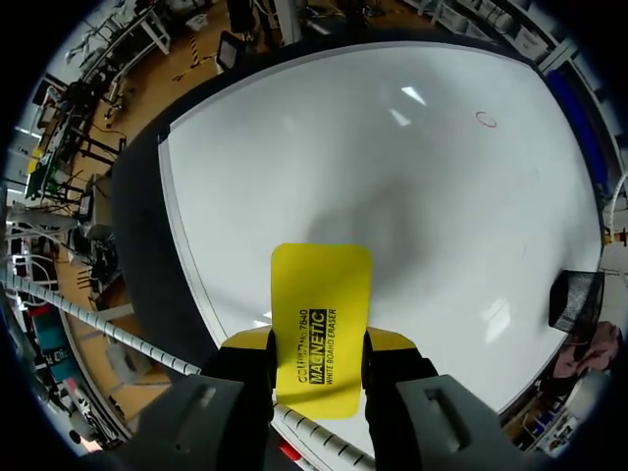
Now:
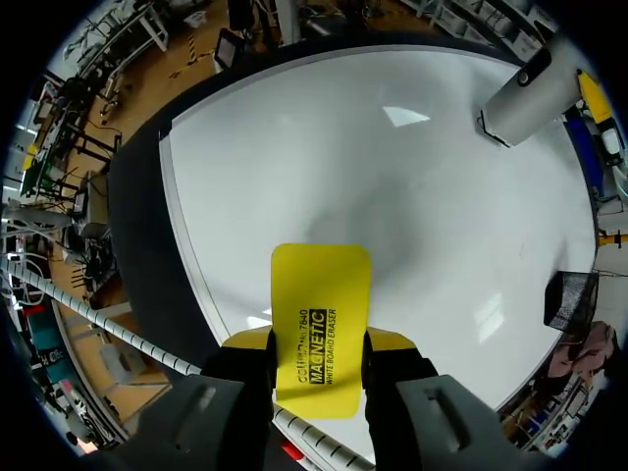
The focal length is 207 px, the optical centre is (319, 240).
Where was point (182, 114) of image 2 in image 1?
[181, 116]
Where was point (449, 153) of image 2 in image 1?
[453, 152]
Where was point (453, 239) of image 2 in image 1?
[457, 242]
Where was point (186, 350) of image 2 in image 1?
[188, 351]
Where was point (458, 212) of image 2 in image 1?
[462, 213]
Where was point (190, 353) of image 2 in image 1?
[192, 353]
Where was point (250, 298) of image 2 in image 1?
[250, 303]
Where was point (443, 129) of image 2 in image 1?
[446, 127]
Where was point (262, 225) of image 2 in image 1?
[260, 228]
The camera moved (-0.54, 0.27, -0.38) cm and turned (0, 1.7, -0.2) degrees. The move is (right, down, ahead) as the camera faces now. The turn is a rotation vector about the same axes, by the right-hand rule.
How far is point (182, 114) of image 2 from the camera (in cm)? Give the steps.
Same point in image 1: (181, 116)
Lens distortion: too large to triangulate
Depth ≈ 17.5 cm
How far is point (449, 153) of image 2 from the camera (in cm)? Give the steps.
Same point in image 1: (453, 152)
Lens distortion: too large to triangulate
Depth ≈ 16.7 cm
